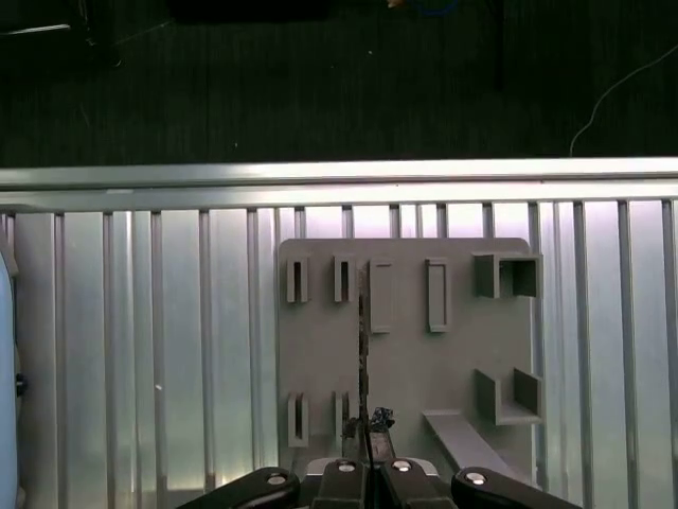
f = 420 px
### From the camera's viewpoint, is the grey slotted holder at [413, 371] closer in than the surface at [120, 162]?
yes

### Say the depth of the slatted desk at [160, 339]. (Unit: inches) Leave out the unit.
13.5

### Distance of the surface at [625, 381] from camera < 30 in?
yes

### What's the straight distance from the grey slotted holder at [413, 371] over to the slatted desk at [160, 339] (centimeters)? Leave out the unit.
20.9

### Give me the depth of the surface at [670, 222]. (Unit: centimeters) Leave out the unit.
36.2

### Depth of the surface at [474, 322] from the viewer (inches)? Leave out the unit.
13.6

